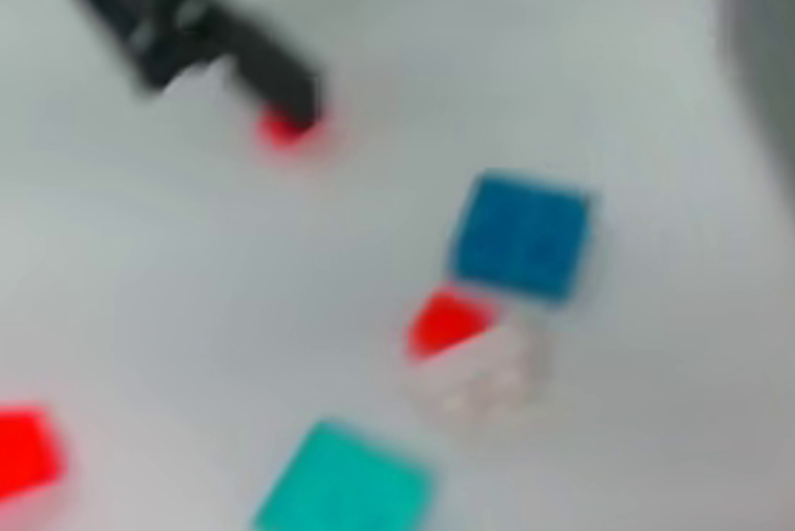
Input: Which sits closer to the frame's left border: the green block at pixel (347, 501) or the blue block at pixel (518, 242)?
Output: the green block
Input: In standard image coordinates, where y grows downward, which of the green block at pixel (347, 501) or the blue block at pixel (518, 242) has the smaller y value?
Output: the blue block
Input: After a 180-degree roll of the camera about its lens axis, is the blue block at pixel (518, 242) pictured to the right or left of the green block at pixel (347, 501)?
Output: left
